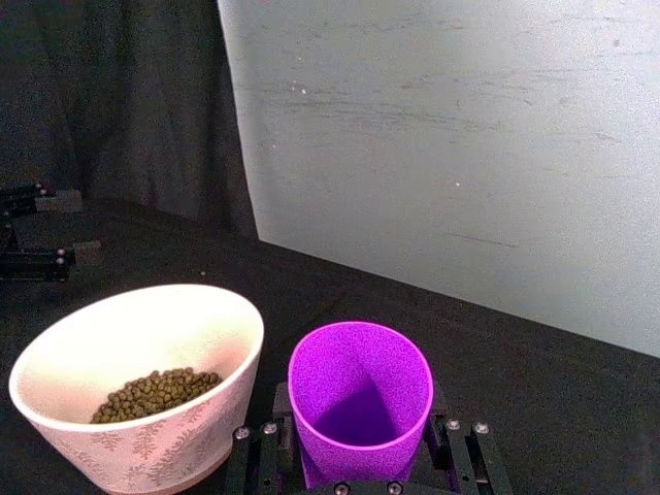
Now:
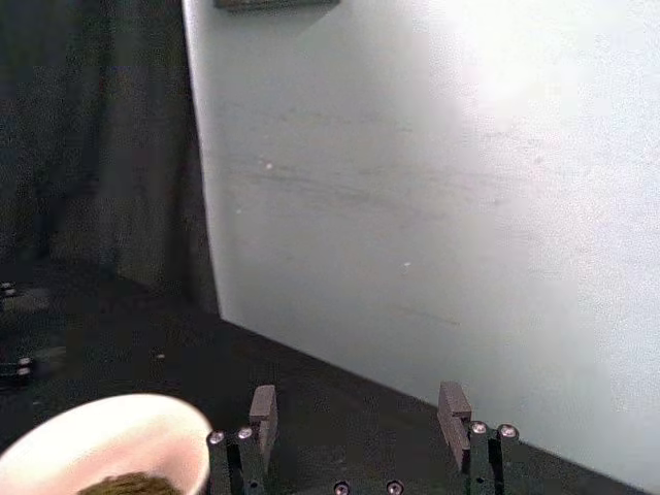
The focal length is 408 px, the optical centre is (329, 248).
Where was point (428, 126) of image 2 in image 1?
[480, 20]
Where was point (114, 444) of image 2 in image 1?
[157, 337]
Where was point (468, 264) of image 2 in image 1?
[528, 177]
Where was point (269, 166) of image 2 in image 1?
[304, 92]
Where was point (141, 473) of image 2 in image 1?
[190, 369]
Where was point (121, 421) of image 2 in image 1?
[161, 311]
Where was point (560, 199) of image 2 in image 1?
[643, 87]
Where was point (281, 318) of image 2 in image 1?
[322, 256]
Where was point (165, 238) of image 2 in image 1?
[200, 177]
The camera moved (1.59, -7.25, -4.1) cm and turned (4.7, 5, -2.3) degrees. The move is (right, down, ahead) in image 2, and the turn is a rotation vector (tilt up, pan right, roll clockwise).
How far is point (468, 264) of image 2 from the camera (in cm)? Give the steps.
Match in image 1: (528, 177)
Lens distortion: small
With the camera's turn undone = (528, 177) rotated by (-4.7, -5, 2.3) degrees = (486, 220)
Parallax in y = 220 − 264 = -44 px
Pixels from centre = 220 − 248 = -28 px
Depth = (focal length × move down − pixels from centre × move ahead) / parallax = (408 × (-7.25) − (-28) × (-4.1)) / (-44) = (-2958 − 114.8) / (-44) = -3072.8 / (-44) = 69.8 cm
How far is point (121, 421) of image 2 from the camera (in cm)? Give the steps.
Match in image 1: (161, 311)
Lens distortion: small
With the camera's turn undone = (161, 311) rotated by (-4.7, -5, 2.3) degrees = (111, 341)
Parallax in y = 341 − 421 = -80 px
Pixels from centre = 341 − 248 = 93 px
Depth = (focal length × move down − pixels from centre × move ahead) / parallax = (408 × (-7.25) − 93 × (-4.1)) / (-80) = (-2958 − (-381.3)) / (-80) = -2576.7 / (-80) = 32.2 cm
